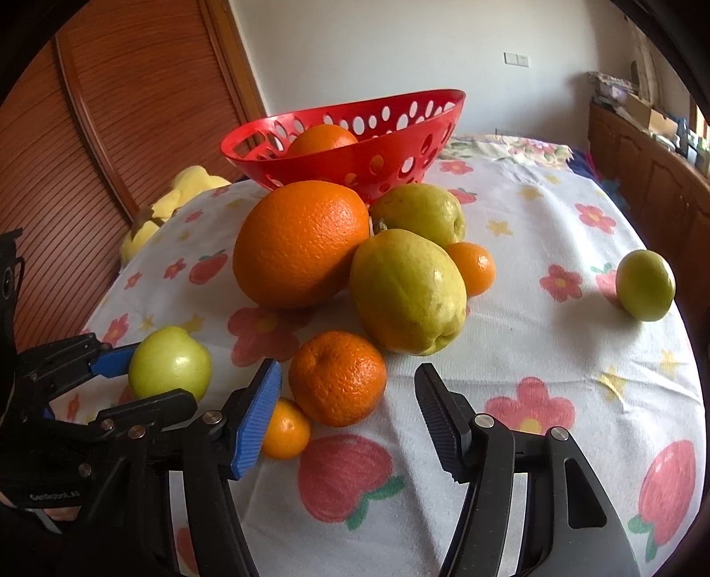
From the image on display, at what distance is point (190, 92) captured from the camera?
703mm

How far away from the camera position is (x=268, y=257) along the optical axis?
0.142m

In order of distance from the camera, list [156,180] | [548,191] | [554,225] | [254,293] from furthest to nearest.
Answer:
[156,180] → [548,191] → [554,225] → [254,293]

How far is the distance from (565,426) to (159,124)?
1.138 m

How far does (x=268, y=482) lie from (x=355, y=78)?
6.924ft

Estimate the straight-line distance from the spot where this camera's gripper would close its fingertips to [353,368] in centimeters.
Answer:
2.1

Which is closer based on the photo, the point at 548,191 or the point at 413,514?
the point at 413,514

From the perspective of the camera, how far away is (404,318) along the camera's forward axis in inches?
4.45

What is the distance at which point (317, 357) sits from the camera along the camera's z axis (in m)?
0.115

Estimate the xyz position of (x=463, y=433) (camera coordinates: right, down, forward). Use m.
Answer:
(0.033, 0.041, 0.068)

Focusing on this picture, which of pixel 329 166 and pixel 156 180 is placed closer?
pixel 329 166

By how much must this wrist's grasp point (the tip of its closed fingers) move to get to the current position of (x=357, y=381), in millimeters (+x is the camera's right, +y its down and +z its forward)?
(3, -1, -21)

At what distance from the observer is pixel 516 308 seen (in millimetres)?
152

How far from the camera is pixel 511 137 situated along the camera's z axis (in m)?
0.922

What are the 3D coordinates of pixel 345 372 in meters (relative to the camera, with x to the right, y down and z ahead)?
(-0.001, 0.032, 0.108)

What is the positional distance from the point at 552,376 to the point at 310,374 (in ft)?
0.428

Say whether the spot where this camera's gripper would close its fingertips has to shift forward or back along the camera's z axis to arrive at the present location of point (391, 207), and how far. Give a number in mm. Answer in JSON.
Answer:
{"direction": "forward", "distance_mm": 41}

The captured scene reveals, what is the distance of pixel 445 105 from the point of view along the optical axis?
0.227 metres

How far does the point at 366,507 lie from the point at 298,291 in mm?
118

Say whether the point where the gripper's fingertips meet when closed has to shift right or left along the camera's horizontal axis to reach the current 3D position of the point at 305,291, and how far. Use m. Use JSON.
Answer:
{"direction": "left", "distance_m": 0.025}

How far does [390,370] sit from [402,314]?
0.151ft

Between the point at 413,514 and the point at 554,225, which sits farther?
the point at 554,225

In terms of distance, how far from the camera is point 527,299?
0.154 metres

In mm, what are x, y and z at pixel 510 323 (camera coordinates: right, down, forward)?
(99, 18, 146)

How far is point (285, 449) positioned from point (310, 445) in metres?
0.023

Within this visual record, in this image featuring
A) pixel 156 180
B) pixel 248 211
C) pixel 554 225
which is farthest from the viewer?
pixel 156 180

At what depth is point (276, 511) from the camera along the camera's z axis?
0.101 meters
